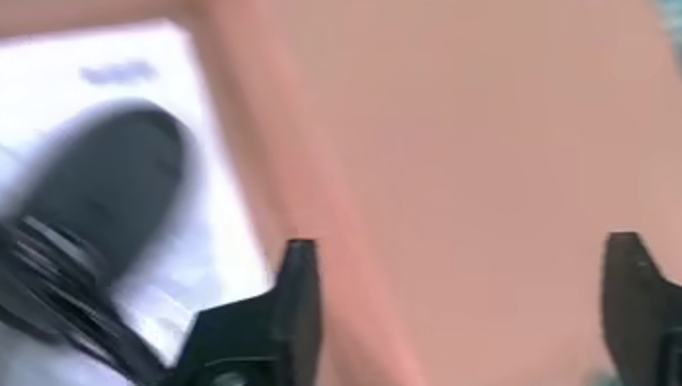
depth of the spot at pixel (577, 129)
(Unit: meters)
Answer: about 0.425 meters
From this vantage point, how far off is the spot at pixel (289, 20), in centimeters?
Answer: about 37.9 centimeters
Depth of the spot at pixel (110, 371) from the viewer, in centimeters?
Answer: about 36.0 centimeters
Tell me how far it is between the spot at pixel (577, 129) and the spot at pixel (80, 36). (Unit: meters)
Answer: about 0.243 meters
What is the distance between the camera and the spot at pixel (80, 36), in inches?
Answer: about 16.1 inches
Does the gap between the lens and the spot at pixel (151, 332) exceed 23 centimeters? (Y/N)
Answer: Y
